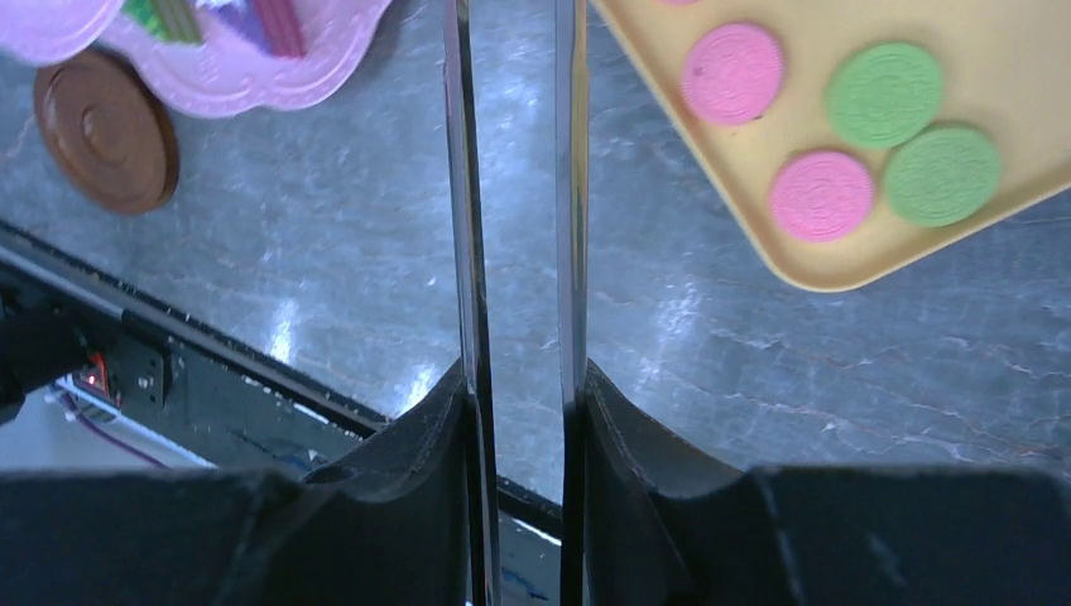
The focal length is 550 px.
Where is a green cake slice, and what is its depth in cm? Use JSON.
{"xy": [162, 25], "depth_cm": 30.0}
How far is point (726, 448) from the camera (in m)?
0.338
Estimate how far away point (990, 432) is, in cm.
28.9
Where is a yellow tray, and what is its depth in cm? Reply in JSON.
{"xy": [998, 41], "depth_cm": 22.3}
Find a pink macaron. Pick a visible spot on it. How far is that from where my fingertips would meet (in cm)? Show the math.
Where the fingertips would meet: pixel (525, 369), depth ~ 14.9 cm
Pink macaron: pixel (824, 183), depth ~ 25.6 cm
Ahead = object depth - fingertip depth = 25.6 - 14.9 = 10.7 cm
Right of the fingertips ~ 14.0 cm
Down from the fingertips ~ -7.5 cm
Distance = sqrt(ahead**2 + right**2 + down**2) = sqrt(10.7**2 + 14.0**2 + (-7.5)**2) = 19.2 cm
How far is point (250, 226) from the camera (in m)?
0.376
